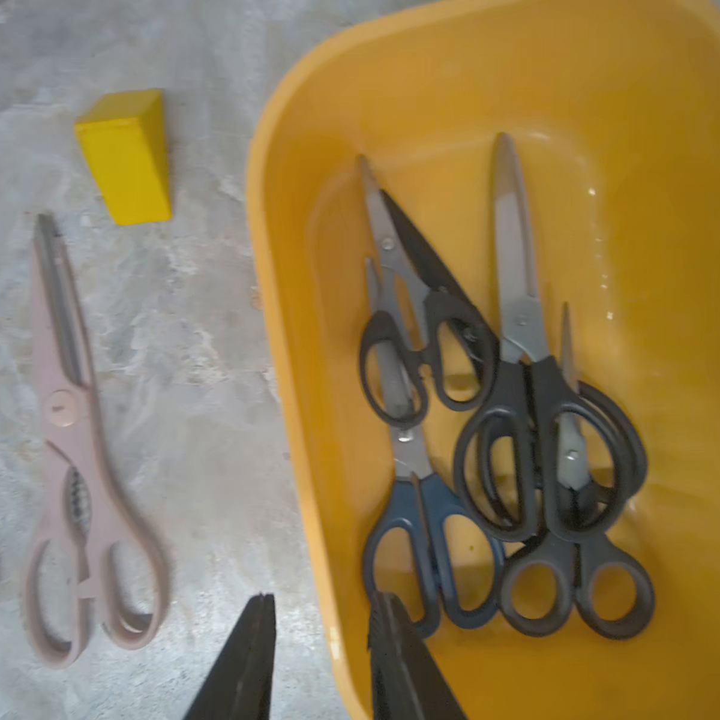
the yellow block at [121, 126] span across	0.035 m
depth reading for the yellow block at [121, 126]	0.178 m
the dark blue scissors at [421, 501] depth from viewpoint	0.195 m
